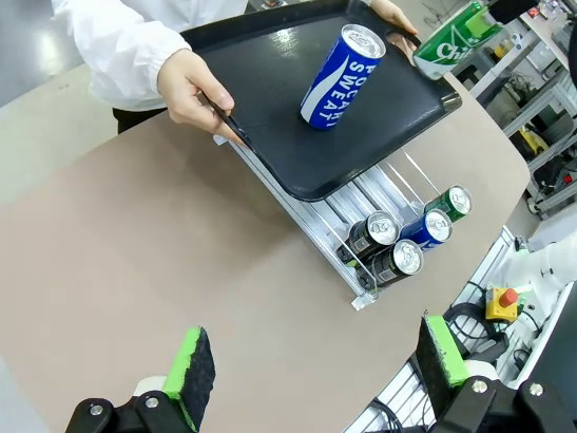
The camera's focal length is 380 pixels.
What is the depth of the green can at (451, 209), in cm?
60.8
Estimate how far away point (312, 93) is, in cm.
47.5
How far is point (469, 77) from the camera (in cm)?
225.5
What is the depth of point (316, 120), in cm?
50.2
